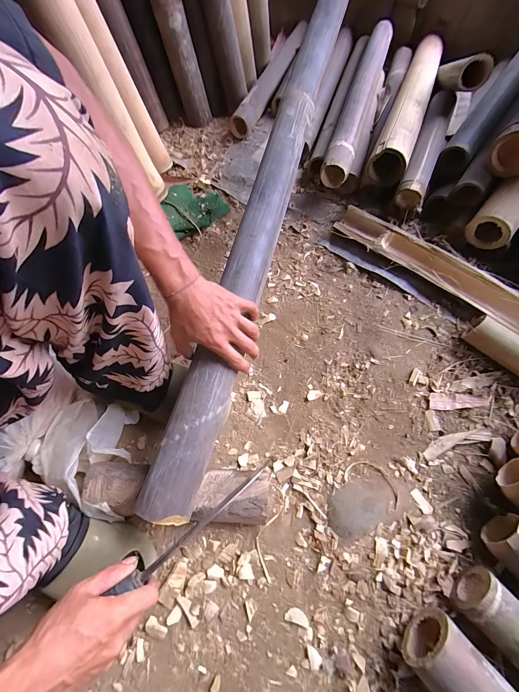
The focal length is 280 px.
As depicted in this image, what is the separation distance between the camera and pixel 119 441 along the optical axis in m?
0.49

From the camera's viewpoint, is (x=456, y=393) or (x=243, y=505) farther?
(x=456, y=393)

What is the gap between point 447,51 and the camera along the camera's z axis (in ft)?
2.69

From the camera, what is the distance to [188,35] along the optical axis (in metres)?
0.71

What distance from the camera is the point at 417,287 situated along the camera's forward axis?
58.6 cm

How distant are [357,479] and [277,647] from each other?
24.6 cm

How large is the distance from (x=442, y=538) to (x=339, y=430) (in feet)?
0.68

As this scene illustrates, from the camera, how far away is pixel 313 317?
595mm

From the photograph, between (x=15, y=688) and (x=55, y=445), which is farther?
(x=55, y=445)

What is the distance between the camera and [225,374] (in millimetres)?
405

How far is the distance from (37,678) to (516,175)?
95.8 cm

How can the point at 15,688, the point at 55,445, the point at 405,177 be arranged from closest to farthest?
the point at 15,688 → the point at 55,445 → the point at 405,177

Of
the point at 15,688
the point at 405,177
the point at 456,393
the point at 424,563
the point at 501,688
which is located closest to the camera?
the point at 15,688

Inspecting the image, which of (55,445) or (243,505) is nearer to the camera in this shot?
(243,505)

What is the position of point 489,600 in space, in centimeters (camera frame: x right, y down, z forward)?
(28.2, 31.2, 34.6)

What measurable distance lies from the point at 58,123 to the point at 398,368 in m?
0.55

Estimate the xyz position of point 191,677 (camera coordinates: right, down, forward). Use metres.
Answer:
(-0.089, 0.434, 0.370)

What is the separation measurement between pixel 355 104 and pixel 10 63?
818 millimetres

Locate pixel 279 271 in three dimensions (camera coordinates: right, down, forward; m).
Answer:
(0.045, -0.170, 0.645)

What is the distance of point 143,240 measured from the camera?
12.45 inches

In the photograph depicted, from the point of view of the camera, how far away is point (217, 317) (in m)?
0.37

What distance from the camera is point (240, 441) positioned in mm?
492

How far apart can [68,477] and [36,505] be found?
7.1 centimetres
